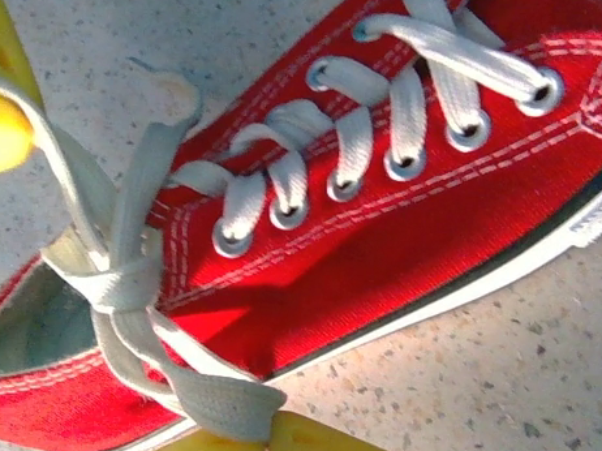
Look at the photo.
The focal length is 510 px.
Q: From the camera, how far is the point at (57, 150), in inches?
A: 3.8 in
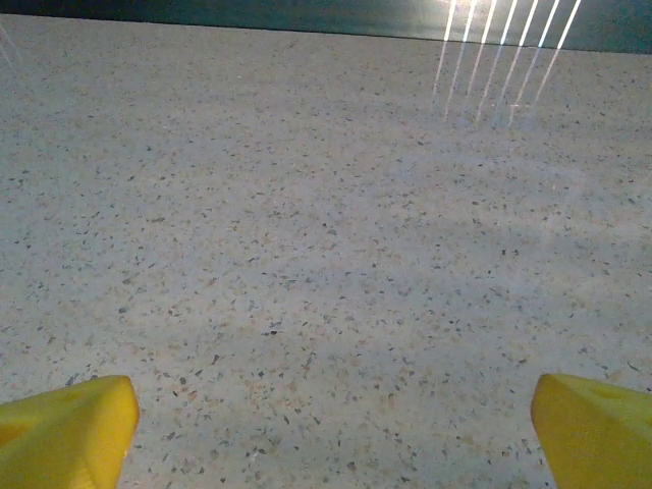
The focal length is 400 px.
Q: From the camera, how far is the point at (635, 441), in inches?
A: 2.5 in
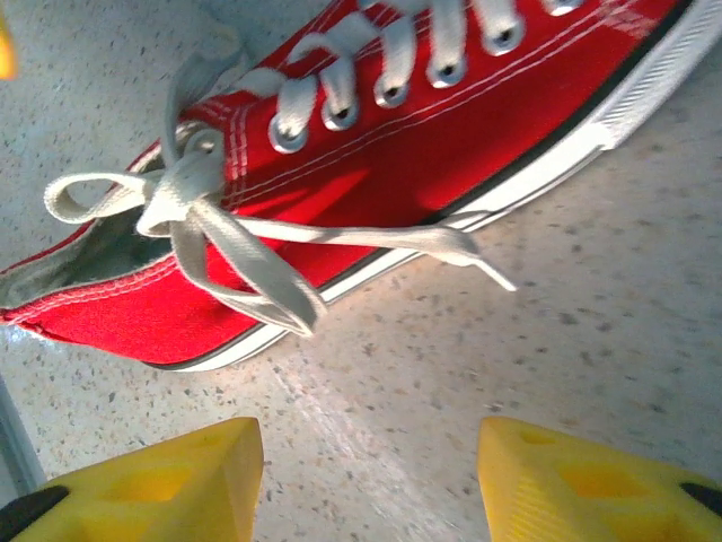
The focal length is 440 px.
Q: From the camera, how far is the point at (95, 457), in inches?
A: 8.2 in
